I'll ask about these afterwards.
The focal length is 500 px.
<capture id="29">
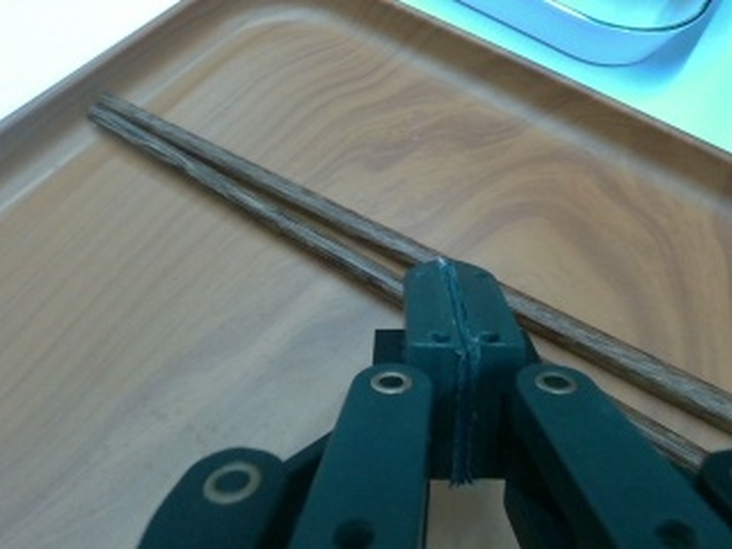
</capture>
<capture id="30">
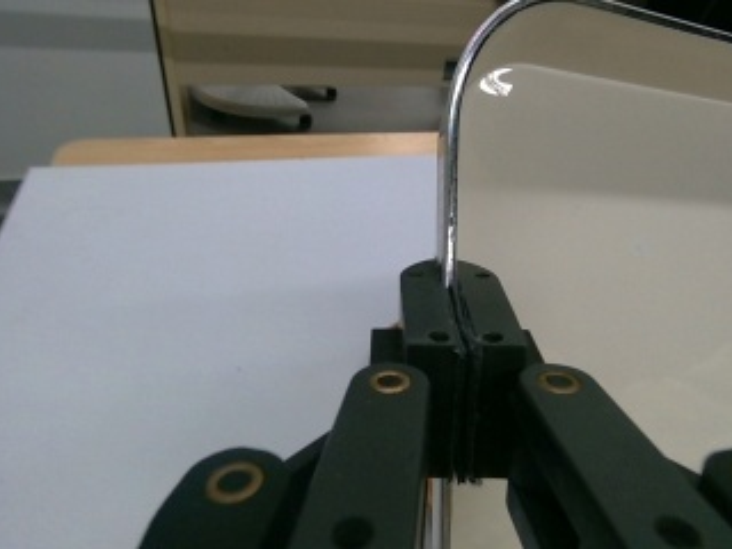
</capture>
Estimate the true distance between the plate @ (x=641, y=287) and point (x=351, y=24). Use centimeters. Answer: Approximately 134.8 cm
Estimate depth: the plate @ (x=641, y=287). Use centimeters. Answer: Approximately 17.0 cm
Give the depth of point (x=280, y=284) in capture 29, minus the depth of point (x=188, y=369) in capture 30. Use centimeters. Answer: -13.0 cm
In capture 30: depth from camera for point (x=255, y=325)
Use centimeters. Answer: Approximately 27.5 cm
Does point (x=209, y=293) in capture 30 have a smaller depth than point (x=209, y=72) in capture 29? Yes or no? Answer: No
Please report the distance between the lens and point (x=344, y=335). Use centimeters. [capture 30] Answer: Approximately 27.5 cm
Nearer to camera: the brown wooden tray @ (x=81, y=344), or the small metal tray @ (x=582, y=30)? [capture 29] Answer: The brown wooden tray
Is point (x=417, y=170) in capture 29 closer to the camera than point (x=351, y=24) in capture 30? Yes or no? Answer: Yes
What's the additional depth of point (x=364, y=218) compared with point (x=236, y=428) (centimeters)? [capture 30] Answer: Approximately 14.6 cm
